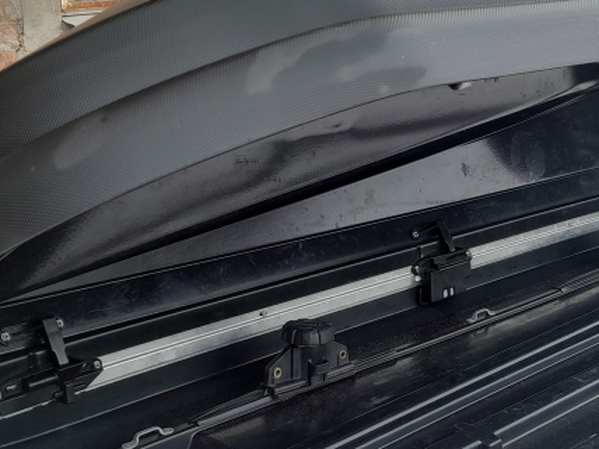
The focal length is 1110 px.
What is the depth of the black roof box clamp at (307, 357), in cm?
148.3
